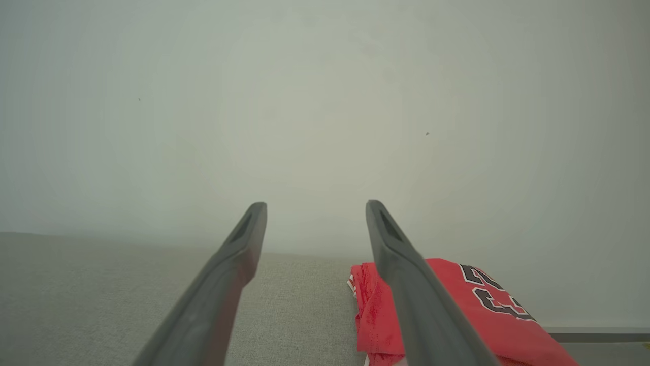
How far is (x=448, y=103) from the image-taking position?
474mm

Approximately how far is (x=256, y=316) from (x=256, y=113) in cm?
37.2

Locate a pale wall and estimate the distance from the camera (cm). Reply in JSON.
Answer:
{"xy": [325, 101], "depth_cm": 48.3}

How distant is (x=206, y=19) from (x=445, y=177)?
1.794 ft

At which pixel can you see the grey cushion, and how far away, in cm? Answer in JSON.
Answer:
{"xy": [101, 289], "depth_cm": 30.6}

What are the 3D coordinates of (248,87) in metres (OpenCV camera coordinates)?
(-0.147, -0.218, 0.479)

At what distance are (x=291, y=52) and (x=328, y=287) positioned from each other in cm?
41.4

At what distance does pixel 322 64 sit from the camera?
46.2 centimetres

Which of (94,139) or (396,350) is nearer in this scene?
(396,350)

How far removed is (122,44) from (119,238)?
434 mm

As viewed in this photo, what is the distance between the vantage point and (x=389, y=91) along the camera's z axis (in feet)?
1.553

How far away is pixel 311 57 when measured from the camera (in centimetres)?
45.8

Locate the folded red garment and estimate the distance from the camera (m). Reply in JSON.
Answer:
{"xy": [494, 327], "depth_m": 0.244}

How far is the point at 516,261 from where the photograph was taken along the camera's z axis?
1.881ft

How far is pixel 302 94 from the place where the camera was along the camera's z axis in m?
0.481

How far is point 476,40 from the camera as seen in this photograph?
1.435 feet

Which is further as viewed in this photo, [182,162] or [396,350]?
[182,162]

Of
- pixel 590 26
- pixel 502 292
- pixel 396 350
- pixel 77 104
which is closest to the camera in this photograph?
pixel 396 350

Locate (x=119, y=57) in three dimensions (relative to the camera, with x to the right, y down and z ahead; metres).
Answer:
(-0.396, -0.275, 0.466)

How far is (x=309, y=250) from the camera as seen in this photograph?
1.967 feet
